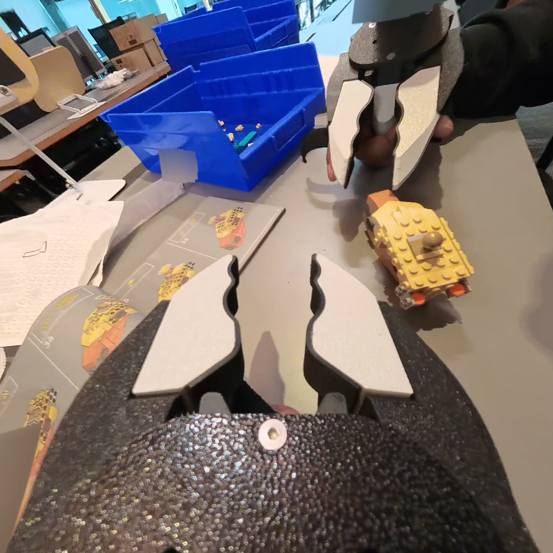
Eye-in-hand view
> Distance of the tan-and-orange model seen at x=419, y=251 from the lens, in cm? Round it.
14 cm.
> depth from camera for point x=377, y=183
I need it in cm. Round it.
27 cm.
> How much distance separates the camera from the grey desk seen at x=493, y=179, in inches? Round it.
9 in.
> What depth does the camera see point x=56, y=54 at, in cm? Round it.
132 cm.
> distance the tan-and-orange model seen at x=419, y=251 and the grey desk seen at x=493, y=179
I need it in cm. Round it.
17 cm.
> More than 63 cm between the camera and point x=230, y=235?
No.
